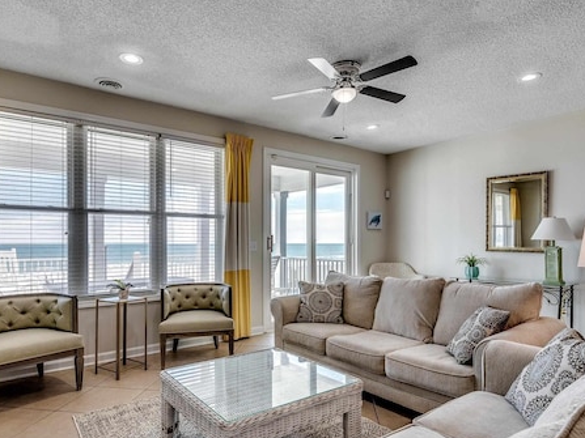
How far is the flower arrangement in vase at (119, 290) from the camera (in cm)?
372.7
